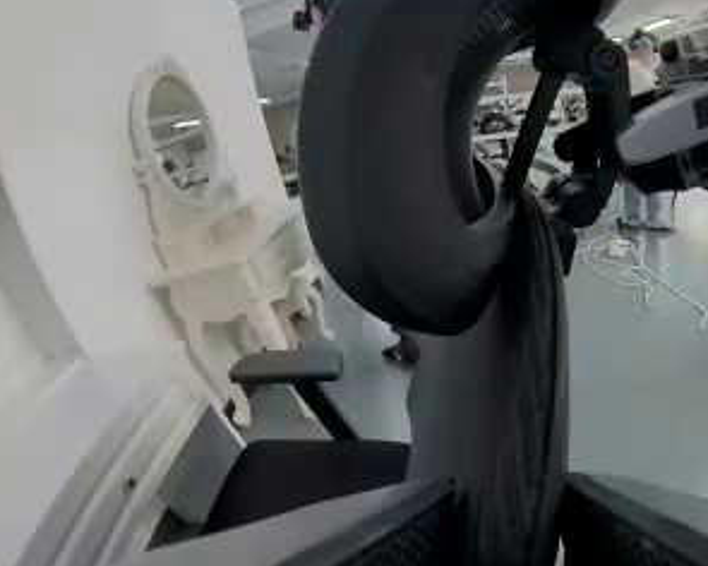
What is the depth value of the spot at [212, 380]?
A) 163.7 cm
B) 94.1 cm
A) 163.7 cm

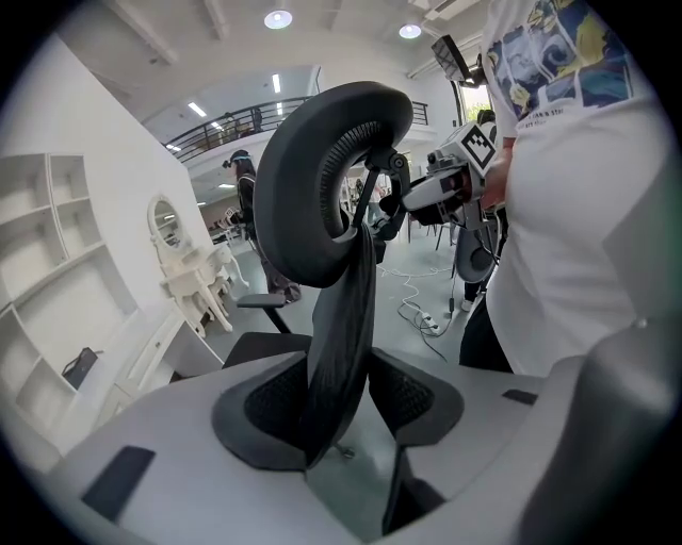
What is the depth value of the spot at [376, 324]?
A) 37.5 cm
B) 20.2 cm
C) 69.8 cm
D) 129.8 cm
D) 129.8 cm

